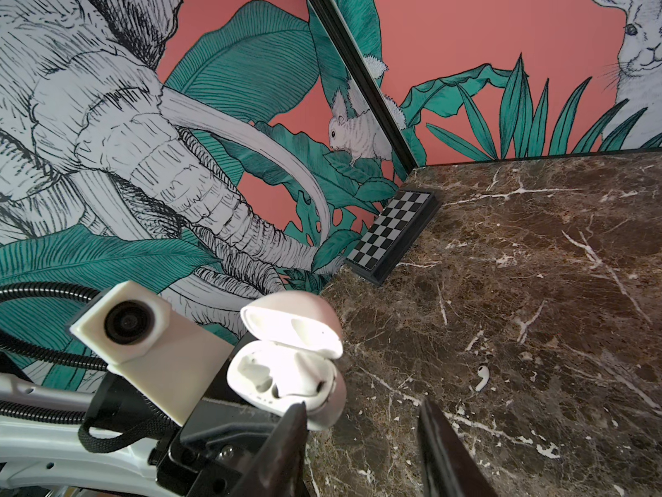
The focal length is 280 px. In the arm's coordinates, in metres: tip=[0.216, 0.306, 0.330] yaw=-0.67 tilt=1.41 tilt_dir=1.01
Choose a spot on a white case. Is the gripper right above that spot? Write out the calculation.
White case: at (284, 378)
Where the gripper would land: below the image
Offset right in the image ≈ -0.025 m
Offset up in the image ≈ 0.014 m
Image right, in the arm's axes = (cos(yaw), sin(yaw)) = (cos(-0.67), sin(-0.67)) = (0.784, -0.621)
Image up, in the arm's axes = (-sin(yaw), cos(yaw)) = (0.621, 0.784)
Move = offset right * image right + offset up * image up = -0.025 * (0.784, -0.621) + 0.014 * (0.621, 0.784) = (-0.011, 0.027) m
Target = tip + move = (0.216, 0.306) + (-0.011, 0.027) = (0.205, 0.333) m
Distance to move = sqrt((-0.011)^2 + 0.027^2) = 0.029 m
Lined up (within 0.02 m)? 0.029 >= 0.02, so no
